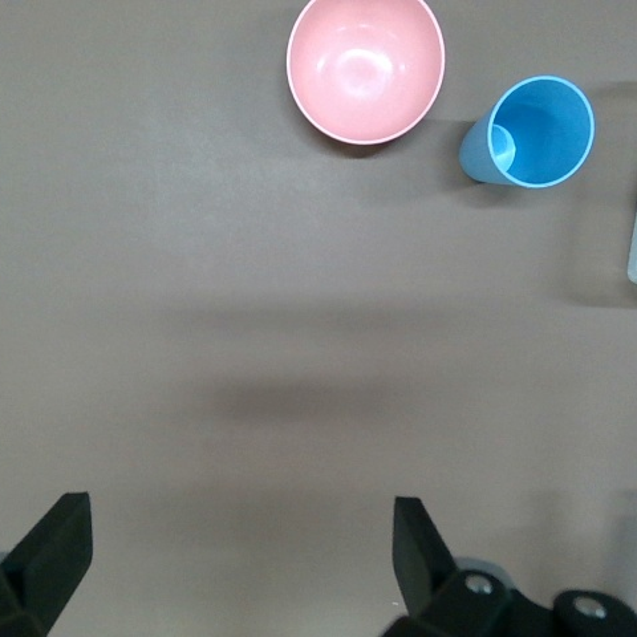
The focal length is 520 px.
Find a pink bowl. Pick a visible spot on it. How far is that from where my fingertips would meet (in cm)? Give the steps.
Where the fingertips would meet: pixel (246, 507), depth ≈ 16.4 cm
Pink bowl: pixel (364, 59), depth ≈ 46.8 cm
Forward = object depth - fingertip depth = 46.8 - 16.4 = 30.4 cm
Right of the fingertips ≈ 8.7 cm
Down from the fingertips ≈ -29.9 cm
Distance = √(forward² + right² + down²) = √(30.4² + 8.7² + (-29.9)²) = 43.5 cm
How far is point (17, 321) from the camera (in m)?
0.52
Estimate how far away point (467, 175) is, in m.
0.50
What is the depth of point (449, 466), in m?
0.55
